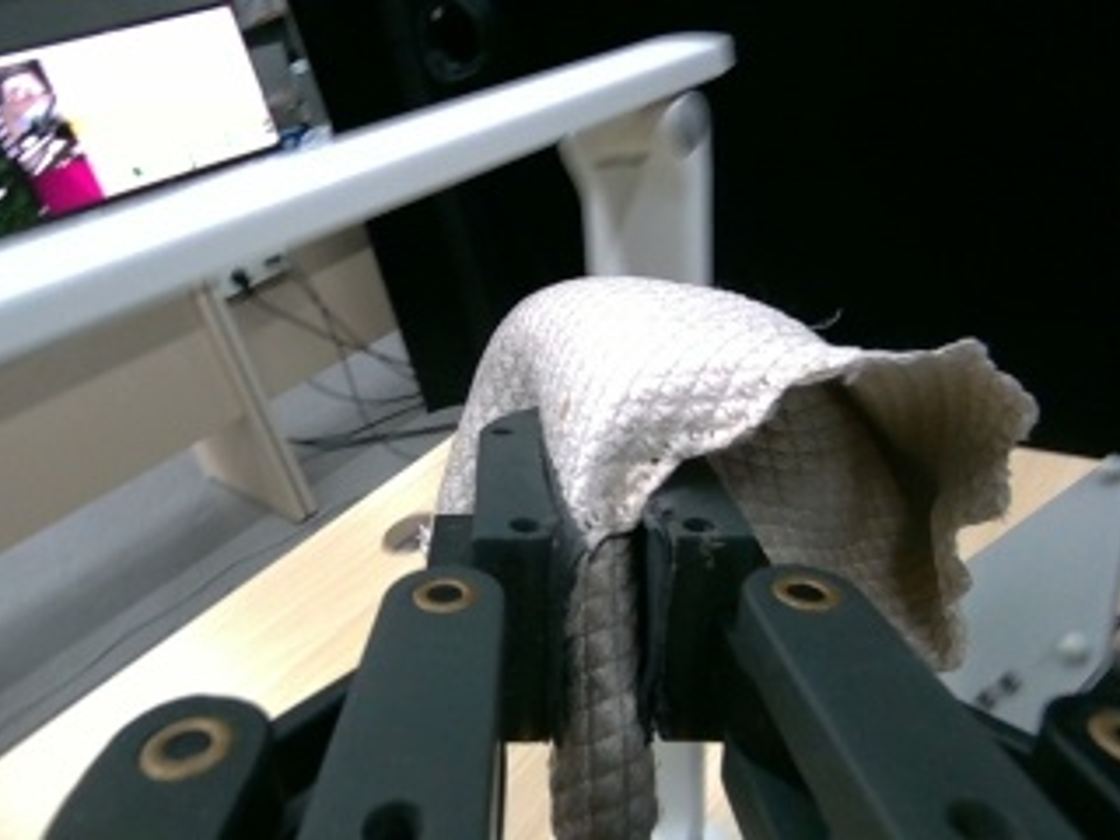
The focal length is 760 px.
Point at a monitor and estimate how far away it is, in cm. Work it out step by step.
Pixel: (124, 110)
Edge pixels: (3, 142), (249, 64)
Size in the image = sqrt((249 - 3)^2 + (142 - 64)^2) = 258 px
Actual size: about 59.1 cm
Distance = focal length * actual size / size in the image = 760 * 59.1 / 258 = 174.1 cm
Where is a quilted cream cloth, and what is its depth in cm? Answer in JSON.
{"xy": [845, 449], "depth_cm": 12.2}
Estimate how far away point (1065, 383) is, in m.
1.124
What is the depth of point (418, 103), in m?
1.501
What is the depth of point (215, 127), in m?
1.913
